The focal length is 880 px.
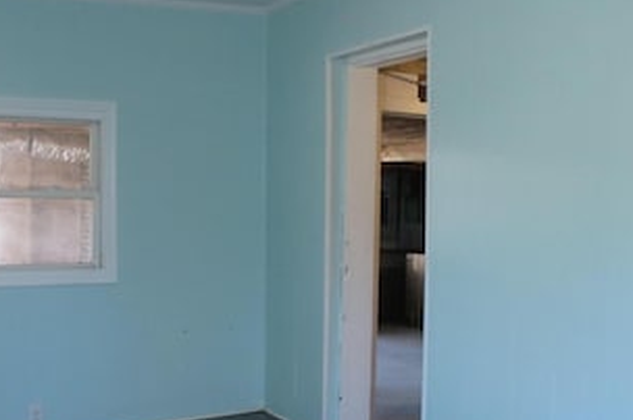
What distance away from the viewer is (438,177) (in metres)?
3.69

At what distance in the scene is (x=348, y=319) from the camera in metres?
4.58

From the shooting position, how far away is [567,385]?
3.05m

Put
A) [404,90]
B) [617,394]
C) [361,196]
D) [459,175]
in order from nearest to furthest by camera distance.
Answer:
[617,394] < [459,175] < [361,196] < [404,90]

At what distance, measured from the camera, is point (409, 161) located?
36.1 ft

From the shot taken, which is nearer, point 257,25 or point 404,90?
point 257,25

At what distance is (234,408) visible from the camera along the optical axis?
203 inches

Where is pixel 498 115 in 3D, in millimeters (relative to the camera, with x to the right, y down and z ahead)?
(698, -360, 3391)

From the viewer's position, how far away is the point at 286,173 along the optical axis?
5017 mm

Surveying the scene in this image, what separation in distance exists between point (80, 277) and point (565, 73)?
289 cm

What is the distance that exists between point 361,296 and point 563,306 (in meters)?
1.66

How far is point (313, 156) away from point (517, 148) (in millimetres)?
1622

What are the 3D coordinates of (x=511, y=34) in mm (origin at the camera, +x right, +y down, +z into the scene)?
(730, -657, 3337)

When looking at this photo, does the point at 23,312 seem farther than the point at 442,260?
Yes

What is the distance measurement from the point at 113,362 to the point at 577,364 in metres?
2.79

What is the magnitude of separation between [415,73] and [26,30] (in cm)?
307

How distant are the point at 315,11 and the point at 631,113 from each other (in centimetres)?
225

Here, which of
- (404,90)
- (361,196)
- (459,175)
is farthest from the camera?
(404,90)

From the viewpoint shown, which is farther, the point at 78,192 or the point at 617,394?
the point at 78,192

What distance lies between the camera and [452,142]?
362 centimetres

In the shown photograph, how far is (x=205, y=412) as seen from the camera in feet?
16.7

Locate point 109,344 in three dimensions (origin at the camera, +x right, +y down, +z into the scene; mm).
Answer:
(-1164, 756, 4874)

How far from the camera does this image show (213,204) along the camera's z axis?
5.13m
